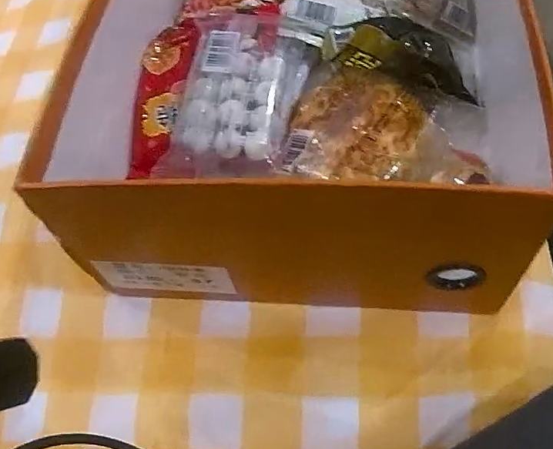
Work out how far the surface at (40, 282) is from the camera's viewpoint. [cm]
roughly 32.5 cm
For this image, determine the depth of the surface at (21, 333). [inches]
roughly 12.2 in
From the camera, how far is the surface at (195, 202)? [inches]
roughly 8.4 in
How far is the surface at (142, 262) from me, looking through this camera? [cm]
roughly 26.5 cm
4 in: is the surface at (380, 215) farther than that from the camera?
yes
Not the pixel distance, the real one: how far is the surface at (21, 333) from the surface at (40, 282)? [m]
roughly 0.033 m
